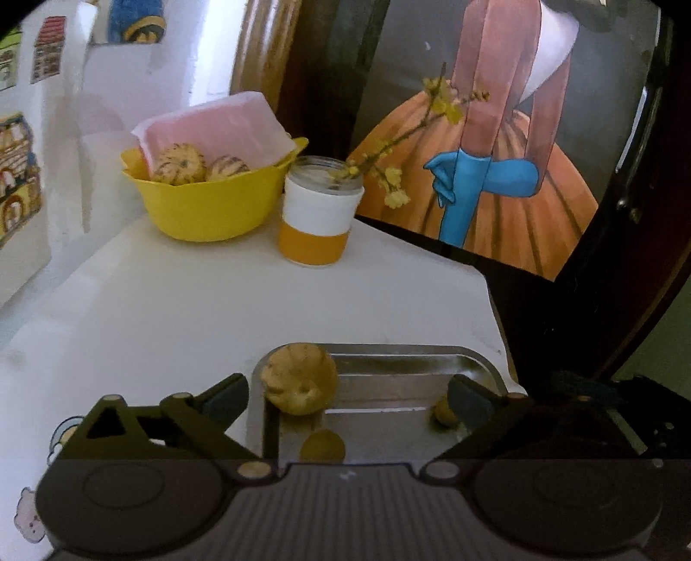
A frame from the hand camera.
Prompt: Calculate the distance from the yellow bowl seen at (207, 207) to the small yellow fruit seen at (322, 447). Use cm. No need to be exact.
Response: approximately 24 centimeters

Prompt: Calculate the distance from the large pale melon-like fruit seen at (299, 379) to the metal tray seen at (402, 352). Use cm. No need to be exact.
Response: approximately 10 centimeters

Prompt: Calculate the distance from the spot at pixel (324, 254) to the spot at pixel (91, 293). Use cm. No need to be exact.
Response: approximately 25 centimeters

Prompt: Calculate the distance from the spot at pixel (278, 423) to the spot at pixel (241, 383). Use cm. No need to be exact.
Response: approximately 9 centimeters

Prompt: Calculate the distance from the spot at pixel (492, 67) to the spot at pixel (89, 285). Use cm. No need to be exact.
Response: approximately 71 centimeters

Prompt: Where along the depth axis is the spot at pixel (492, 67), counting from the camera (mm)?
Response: approximately 446 millimeters

